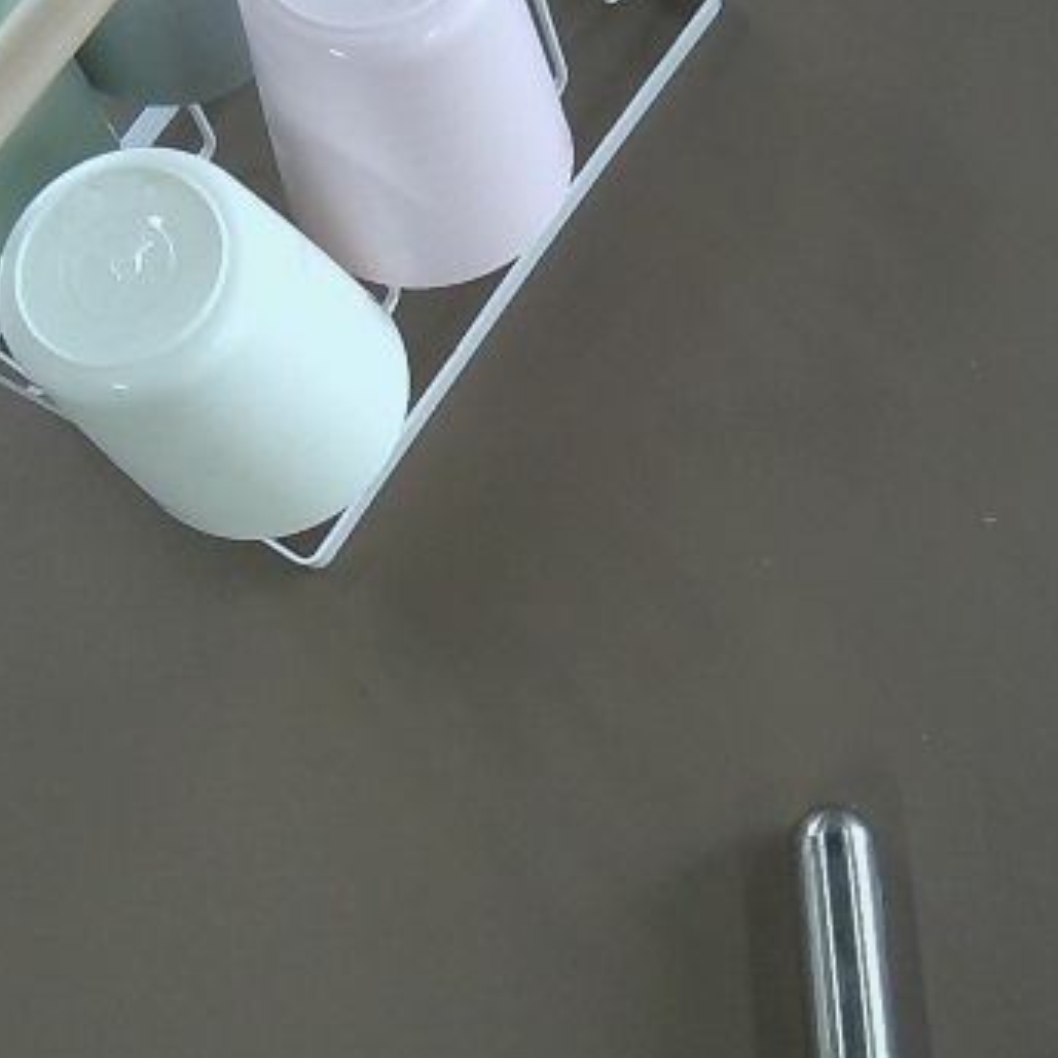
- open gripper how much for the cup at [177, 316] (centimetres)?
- Approximately 6.2cm.
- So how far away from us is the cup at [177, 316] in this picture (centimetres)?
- Approximately 28.6cm.
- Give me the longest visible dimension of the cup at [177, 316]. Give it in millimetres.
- Approximately 99mm.
